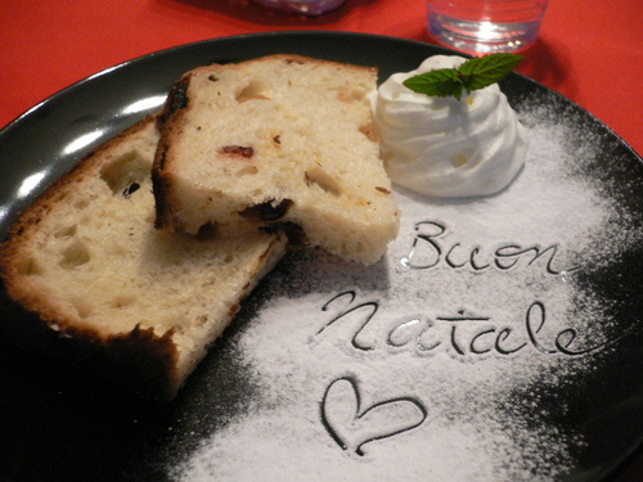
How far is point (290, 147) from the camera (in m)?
0.24
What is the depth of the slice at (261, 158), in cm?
25.0
